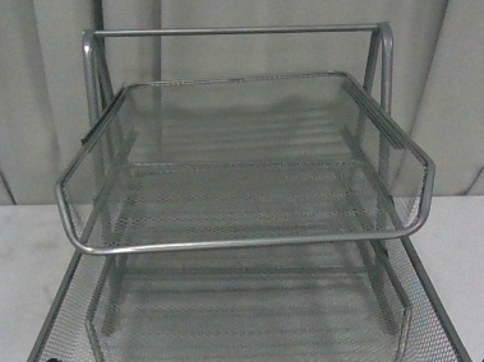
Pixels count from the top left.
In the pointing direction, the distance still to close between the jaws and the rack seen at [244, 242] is 0.219 metres.
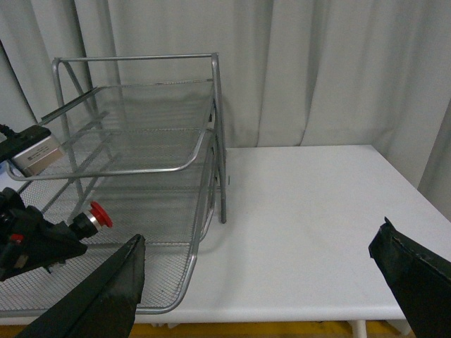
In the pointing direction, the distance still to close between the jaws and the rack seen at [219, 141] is 0.356 metres.
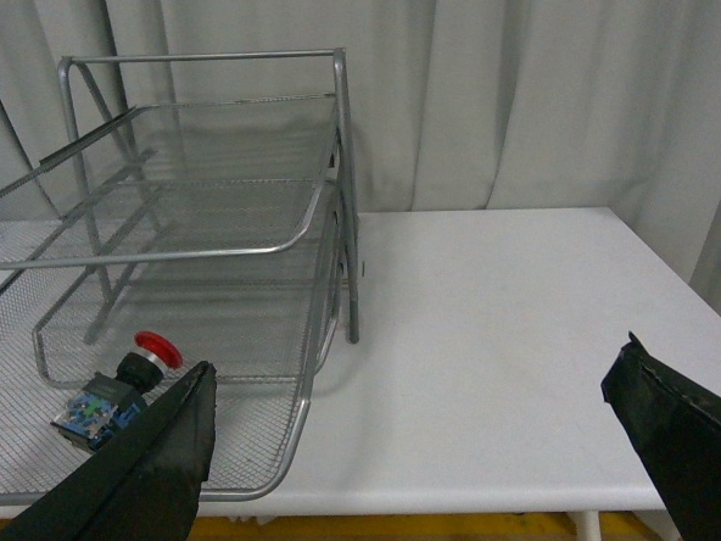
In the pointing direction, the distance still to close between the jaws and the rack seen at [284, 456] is 0.094 metres.
